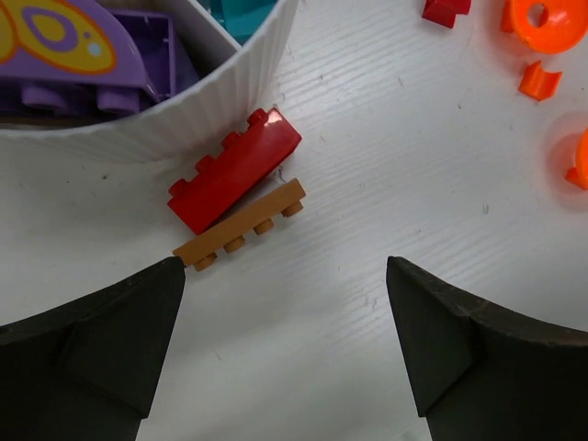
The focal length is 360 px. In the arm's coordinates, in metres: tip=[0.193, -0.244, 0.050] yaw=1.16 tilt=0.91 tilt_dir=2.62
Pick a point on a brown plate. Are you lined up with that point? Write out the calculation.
Brown plate: pixel (241, 225)
Going straight down, the gripper lands at: (275, 257)
Offset right in the picture ~ -0.017 m
Offset up in the picture ~ 0.017 m
Picture right, in the arm's axes = (cos(yaw), sin(yaw)) = (cos(1.16), sin(1.16)) = (0.399, 0.917)
Picture up, in the arm's axes = (-sin(yaw), cos(yaw)) = (-0.917, 0.399)
Move = offset right * picture right + offset up * picture up = -0.017 * (0.399, 0.917) + 0.017 * (-0.917, 0.399) = (-0.022, -0.009) m
Goal = tip + move = (0.193, -0.244) + (-0.022, -0.009) = (0.171, -0.253) m
Distance to move = sqrt((-0.022)**2 + (-0.009)**2) = 0.024 m
Lined up (within 0.02 m)? 0.024 >= 0.02, so no
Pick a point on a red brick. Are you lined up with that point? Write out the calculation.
Red brick: pixel (234, 169)
Going straight down, the gripper lands at: (275, 257)
Offset right in the picture ~ -0.020 m
Offset up in the picture ~ 0.040 m
Picture right, in the arm's axes = (cos(yaw), sin(yaw)) = (cos(1.16), sin(1.16)) = (0.399, 0.917)
Picture up, in the arm's axes = (-sin(yaw), cos(yaw)) = (-0.917, 0.399)
Move = offset right * picture right + offset up * picture up = -0.020 * (0.399, 0.917) + 0.040 * (-0.917, 0.399) = (-0.045, -0.002) m
Goal = tip + move = (0.193, -0.244) + (-0.045, -0.002) = (0.148, -0.246) m
Distance to move = sqrt((-0.045)**2 + (-0.002)**2) = 0.045 m
Lined up (within 0.02 m)? 0.045 >= 0.02, so no
